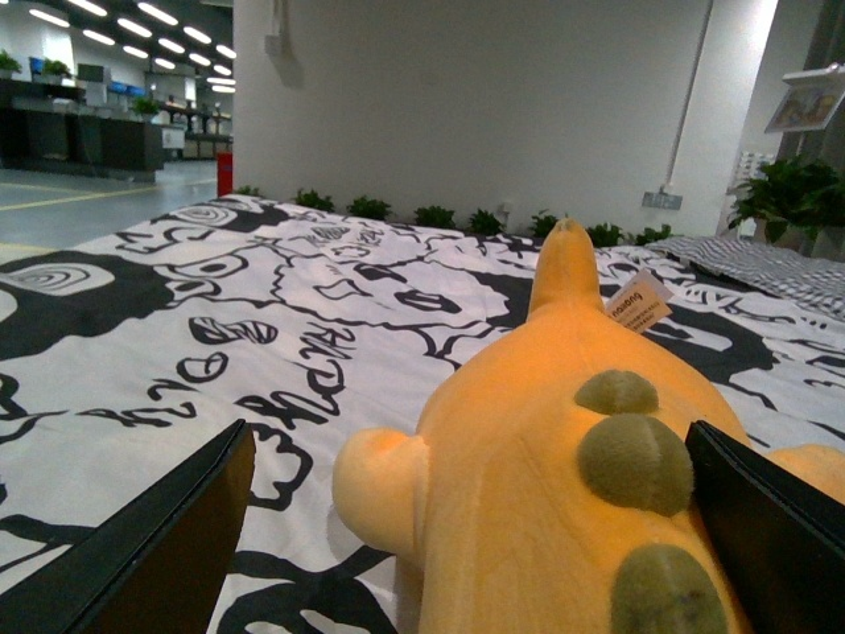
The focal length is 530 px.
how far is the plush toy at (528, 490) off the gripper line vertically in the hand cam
Down by 1.6 cm.
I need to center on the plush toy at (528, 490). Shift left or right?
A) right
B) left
A)
